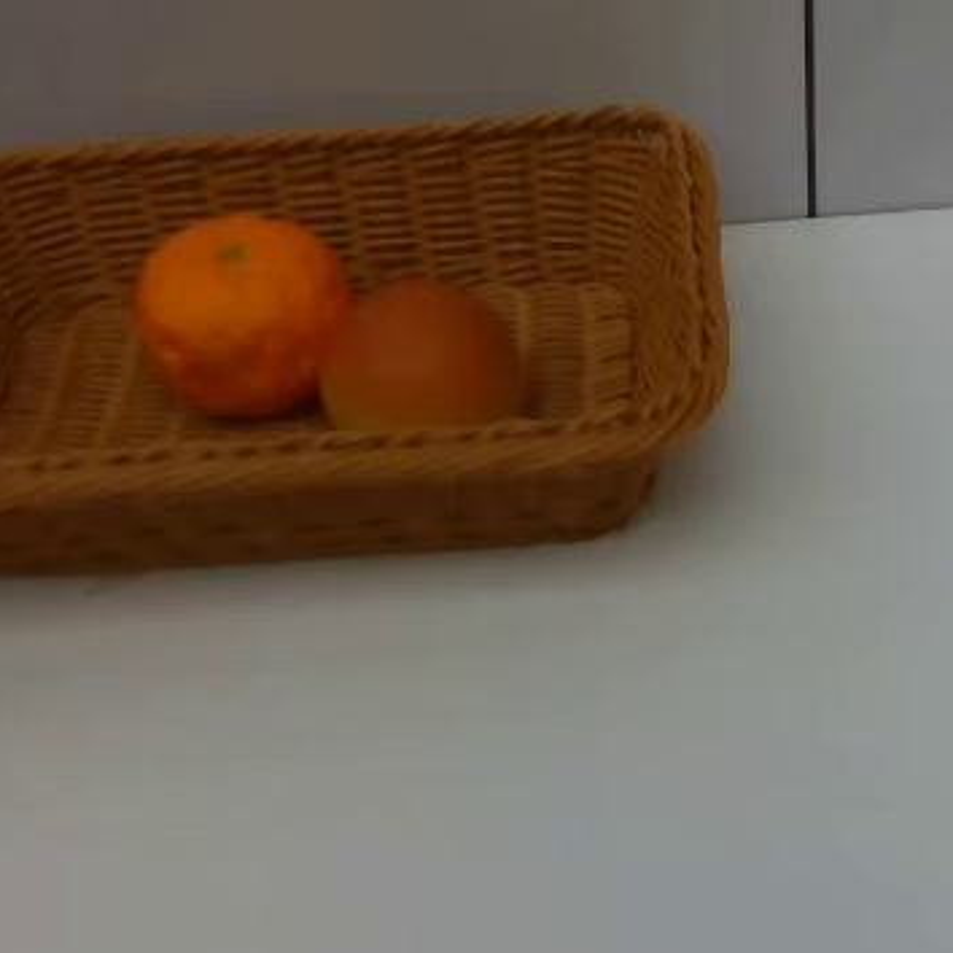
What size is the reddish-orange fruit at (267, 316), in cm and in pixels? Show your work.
True size ≈ 6.8 cm
Endpoints: (135, 316), (343, 316)
Apparent size = 343 - 135 = 208 px
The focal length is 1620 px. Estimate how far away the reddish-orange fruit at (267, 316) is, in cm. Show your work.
Distance = focal length · true size / apparent size = 1620 · 6.8 / 208 = 53.0 cm
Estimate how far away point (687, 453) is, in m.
0.58
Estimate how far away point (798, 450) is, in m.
0.58
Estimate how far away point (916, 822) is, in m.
0.46
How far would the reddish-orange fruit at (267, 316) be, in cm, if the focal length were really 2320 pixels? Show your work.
Distance = focal length · true size / apparent size = 2320 · 6.8 / 208 = 75.8 cm
